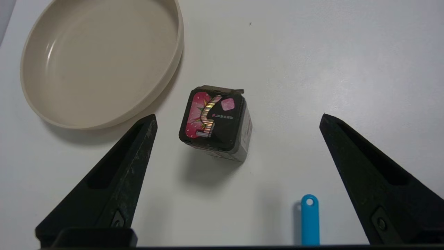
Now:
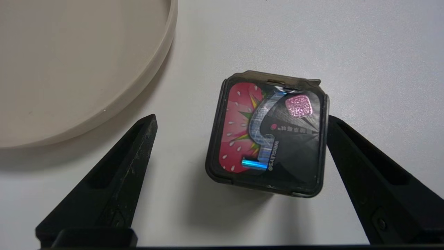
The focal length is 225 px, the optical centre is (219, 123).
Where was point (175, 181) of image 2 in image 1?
[182, 152]
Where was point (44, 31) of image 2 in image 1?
[102, 51]
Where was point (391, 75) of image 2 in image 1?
[343, 78]
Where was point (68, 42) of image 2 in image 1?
[117, 58]
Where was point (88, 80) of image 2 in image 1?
[130, 84]
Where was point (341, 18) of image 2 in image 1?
[309, 34]
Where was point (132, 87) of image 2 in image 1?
[155, 90]
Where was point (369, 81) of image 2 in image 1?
[325, 83]
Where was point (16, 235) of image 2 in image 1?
hidden
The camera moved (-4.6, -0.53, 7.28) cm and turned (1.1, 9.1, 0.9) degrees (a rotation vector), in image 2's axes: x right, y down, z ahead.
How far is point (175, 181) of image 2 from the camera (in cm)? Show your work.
Same point in image 1: (182, 152)
Lens distortion: small
With the camera's turn undone = (182, 152) rotated by (-1.1, -9.1, -0.9) degrees = (144, 159)
Disparity in x = 144 - 175 = -31 px
Pixels from centre = 144 - 219 = -75 px
Depth = (focal length * move right - pixels from centre * move ahead) / disparity = (225 * (-4.6) - (-75) * 7.28) / (-31) = (-1035 - (-546)) / (-31) = -489 / (-31) = 15.8 cm
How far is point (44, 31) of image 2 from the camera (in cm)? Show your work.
Same point in image 1: (102, 51)
Lens distortion: small
With the camera's turn undone = (102, 51) rotated by (-1.1, -9.1, -0.9) degrees = (52, 51)
Disparity in y = 51 - 31 = 20 px
Pixels from centre = 51 - 123 = -72 px
Depth = (focal length * move down - pixels from centre * move ahead) / disparity = (225 * (-0.53) - (-72) * 7.28) / 20 = (-119.25 - (-524.16)) / 20 = 404.91 / 20 = 20.2 cm
